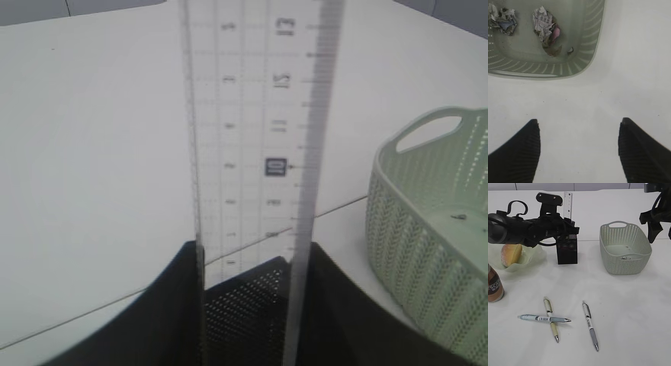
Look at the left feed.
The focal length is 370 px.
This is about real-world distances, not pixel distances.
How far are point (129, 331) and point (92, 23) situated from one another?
698 mm

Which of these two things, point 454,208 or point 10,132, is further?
point 10,132

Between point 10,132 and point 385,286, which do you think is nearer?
point 385,286

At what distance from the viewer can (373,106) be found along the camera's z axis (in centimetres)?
46.3

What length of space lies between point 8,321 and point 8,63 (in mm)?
423

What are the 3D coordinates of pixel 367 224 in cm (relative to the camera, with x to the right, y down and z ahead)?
(8.6, 3.7, 26.2)

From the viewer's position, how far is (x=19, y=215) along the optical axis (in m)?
0.323

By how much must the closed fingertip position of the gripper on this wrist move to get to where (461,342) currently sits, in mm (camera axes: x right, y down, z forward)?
(117, 62, 86)

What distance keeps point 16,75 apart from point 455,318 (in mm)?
564

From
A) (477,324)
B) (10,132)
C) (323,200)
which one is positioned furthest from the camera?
(10,132)

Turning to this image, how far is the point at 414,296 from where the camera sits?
23.3cm

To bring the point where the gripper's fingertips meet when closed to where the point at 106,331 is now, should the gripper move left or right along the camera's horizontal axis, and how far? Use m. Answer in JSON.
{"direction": "left", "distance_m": 0.029}

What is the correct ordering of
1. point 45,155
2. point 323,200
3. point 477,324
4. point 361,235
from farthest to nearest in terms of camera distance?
point 45,155
point 323,200
point 361,235
point 477,324

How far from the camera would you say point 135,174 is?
36.5 cm

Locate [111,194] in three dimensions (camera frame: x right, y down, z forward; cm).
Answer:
(-12.1, 2.2, 34.3)

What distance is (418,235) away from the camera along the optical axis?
20.9 centimetres

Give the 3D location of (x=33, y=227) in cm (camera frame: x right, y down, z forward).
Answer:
(-17.5, 4.7, 31.3)

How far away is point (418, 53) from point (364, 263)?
16.70 inches

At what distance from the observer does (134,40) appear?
60.4cm

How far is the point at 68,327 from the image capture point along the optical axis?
0.248 m

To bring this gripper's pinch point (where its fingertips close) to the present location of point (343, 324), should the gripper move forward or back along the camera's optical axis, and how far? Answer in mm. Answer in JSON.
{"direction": "back", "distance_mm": 45}

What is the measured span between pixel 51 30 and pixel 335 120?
1.647ft

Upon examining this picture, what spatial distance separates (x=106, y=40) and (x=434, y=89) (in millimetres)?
492

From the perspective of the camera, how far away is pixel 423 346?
0.217ft

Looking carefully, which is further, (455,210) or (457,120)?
(457,120)

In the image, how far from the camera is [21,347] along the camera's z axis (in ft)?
0.781

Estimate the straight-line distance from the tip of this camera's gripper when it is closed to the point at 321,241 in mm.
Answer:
195
